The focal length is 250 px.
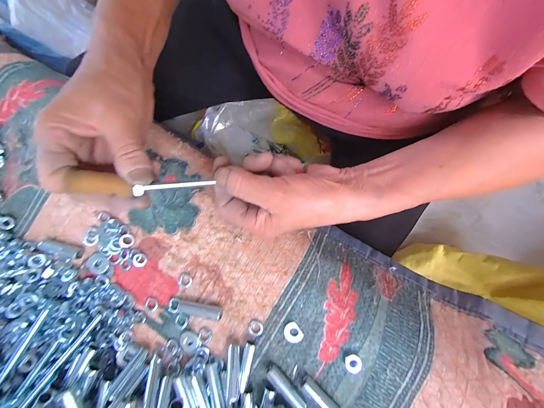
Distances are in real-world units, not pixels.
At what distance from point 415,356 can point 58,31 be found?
72.6 cm

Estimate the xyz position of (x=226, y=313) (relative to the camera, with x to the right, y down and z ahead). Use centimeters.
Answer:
(-4.4, 10.7, 24.9)

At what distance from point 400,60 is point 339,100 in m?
0.100

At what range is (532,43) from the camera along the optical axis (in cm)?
14.5

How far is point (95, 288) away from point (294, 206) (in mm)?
223

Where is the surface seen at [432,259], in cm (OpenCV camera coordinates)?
(39.4, 13.6, 62.6)

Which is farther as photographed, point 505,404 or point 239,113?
point 239,113

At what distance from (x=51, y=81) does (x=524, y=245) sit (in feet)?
3.358

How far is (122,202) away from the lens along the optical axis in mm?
199

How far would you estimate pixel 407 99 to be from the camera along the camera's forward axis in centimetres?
21.5

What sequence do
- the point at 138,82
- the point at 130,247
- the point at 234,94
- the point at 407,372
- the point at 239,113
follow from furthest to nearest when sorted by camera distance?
the point at 239,113
the point at 234,94
the point at 130,247
the point at 407,372
the point at 138,82

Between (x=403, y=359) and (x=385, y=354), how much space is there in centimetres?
1.5

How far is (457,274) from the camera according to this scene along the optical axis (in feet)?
1.960

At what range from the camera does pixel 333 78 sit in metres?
0.273

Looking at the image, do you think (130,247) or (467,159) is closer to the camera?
(467,159)

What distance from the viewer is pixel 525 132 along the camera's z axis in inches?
8.10

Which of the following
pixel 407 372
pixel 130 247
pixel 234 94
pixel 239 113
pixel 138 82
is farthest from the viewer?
pixel 239 113

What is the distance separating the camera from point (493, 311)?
0.258 m

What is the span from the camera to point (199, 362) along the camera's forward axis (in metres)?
0.239

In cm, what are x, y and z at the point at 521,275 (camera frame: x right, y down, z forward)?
(49.5, 14.1, 50.5)

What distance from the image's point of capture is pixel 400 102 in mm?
224

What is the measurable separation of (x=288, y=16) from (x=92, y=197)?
21.9 cm

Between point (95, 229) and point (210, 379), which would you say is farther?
point (95, 229)
